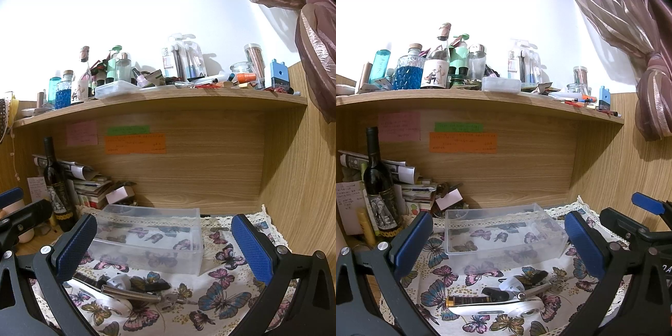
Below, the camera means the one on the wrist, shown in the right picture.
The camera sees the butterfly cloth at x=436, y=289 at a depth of 211 millimeters.
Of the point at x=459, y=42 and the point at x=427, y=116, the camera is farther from the point at x=427, y=116.
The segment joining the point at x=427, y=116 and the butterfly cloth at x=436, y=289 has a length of 434 millimeters.
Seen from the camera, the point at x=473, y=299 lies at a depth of 203 millimeters.
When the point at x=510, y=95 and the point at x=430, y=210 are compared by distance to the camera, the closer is the point at x=510, y=95.
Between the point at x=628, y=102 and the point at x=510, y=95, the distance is 361 millimeters.
